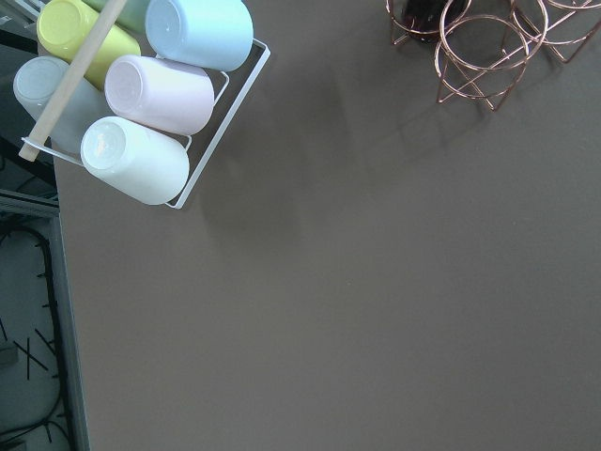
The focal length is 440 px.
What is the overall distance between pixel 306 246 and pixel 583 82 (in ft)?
1.133

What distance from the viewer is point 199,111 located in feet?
1.442

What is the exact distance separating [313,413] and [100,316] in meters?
0.291

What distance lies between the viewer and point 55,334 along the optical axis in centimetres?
138.6

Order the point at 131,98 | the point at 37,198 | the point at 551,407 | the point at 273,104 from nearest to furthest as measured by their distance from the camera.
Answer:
the point at 131,98
the point at 551,407
the point at 273,104
the point at 37,198

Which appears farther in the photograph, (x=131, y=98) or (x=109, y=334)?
(x=109, y=334)

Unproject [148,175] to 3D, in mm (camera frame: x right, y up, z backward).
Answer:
(-142, 49, -407)

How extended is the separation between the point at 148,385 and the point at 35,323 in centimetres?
111.7

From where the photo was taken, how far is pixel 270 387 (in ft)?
1.628

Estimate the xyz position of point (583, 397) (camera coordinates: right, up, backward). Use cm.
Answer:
(28.0, -16.8, -43.0)

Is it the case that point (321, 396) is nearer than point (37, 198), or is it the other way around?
point (321, 396)

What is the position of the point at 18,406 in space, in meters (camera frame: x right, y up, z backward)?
(-0.909, -0.573, -1.395)

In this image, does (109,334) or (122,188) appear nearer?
(122,188)

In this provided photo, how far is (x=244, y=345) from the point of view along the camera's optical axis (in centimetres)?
50.8

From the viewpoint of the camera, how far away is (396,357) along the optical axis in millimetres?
471

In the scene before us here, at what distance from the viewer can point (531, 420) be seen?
0.437 metres

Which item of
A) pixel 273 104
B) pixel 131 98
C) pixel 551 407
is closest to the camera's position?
pixel 131 98

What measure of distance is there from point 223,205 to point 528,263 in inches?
13.58

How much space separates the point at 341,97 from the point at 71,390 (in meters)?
1.312

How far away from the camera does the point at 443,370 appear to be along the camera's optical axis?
18.10 inches

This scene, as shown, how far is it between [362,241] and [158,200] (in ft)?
0.733

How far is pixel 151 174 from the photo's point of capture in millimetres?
409

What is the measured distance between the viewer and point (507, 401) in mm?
444
